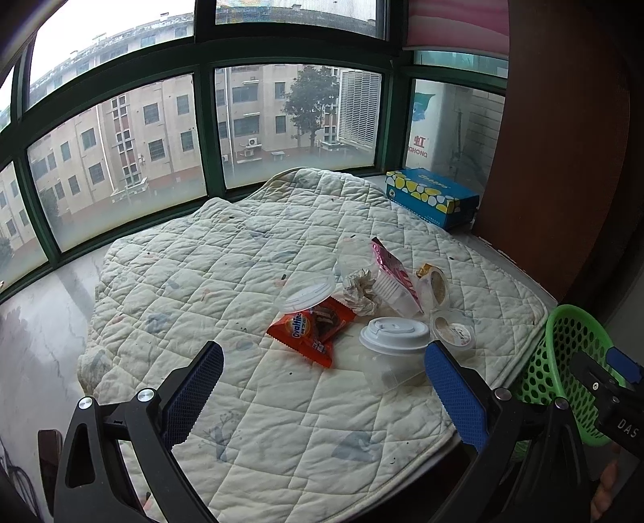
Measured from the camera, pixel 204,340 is 12 inches away.
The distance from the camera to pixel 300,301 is 14 inches.
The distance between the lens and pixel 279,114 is 24 inches.
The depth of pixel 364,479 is 7 inches.
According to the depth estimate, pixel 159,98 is 16 inches from the camera.
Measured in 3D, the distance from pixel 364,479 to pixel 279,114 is 32 inches.
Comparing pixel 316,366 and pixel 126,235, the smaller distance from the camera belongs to pixel 316,366.
